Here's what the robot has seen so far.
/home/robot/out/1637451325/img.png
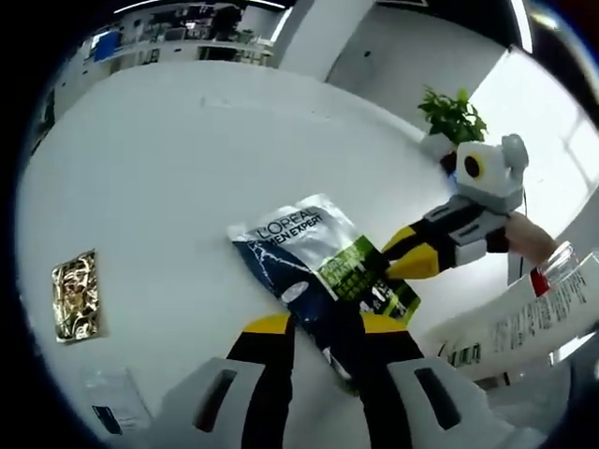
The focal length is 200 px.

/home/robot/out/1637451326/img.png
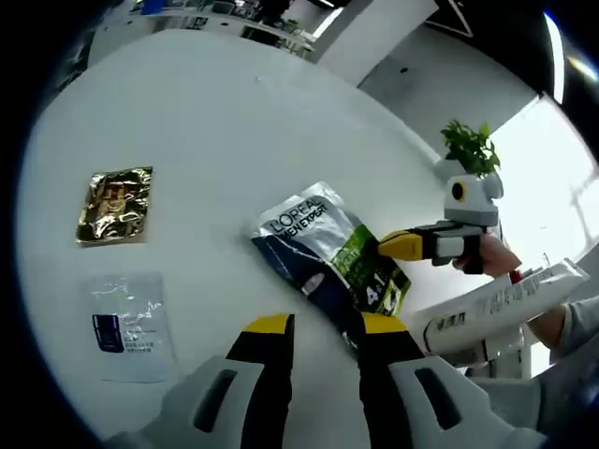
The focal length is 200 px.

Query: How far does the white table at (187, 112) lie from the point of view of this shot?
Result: Roughly 6.1 in.
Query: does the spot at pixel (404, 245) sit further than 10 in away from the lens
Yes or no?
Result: No.
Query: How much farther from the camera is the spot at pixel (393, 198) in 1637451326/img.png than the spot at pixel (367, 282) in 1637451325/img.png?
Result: 5.6 in.
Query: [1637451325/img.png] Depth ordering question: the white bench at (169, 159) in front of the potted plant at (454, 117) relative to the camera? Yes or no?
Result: Yes.
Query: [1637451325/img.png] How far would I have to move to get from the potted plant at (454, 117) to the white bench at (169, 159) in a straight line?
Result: Roughly 37.0 in.
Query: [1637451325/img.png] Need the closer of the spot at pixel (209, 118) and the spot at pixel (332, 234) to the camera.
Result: The spot at pixel (332, 234).
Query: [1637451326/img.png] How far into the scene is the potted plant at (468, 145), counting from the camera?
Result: Roughly 25.4 in.
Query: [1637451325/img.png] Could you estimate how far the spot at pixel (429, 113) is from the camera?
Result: Roughly 25.4 in.
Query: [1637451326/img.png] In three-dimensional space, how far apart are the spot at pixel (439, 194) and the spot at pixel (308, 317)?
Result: Roughly 25.0 in.
